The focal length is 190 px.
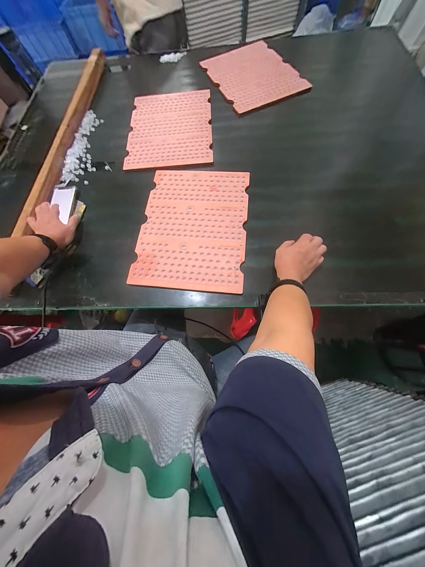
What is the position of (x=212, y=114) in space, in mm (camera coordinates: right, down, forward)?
(2, -649, 712)

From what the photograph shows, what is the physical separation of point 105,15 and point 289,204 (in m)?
1.293

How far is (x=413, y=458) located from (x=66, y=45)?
3.268 m

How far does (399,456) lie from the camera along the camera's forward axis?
0.406 meters

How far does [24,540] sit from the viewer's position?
0.232 ft

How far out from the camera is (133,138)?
0.652m

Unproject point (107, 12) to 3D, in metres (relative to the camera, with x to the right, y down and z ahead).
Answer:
(-0.483, -1.240, 0.851)

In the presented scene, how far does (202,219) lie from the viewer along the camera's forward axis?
1.736 ft

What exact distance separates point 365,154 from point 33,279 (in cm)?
105.3

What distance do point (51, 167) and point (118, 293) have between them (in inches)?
19.22

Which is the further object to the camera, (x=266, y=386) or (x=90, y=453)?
(x=266, y=386)

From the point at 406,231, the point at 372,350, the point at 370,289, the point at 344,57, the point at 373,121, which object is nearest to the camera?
the point at 370,289

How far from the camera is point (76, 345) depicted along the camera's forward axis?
0.249m

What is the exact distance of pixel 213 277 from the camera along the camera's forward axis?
1.536 feet

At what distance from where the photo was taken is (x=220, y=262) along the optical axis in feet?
1.572

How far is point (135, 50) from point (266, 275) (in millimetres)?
1271

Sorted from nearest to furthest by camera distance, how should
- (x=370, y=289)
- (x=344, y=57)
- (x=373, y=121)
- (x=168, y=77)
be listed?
(x=370, y=289) < (x=373, y=121) < (x=344, y=57) < (x=168, y=77)

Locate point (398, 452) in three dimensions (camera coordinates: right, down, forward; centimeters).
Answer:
(41.7, 37.7, 41.5)

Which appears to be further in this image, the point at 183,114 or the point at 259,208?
the point at 183,114

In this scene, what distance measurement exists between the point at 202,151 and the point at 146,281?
48.1cm

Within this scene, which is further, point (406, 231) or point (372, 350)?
point (372, 350)

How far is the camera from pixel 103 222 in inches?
21.48

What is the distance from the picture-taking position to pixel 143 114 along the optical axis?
27.39 inches
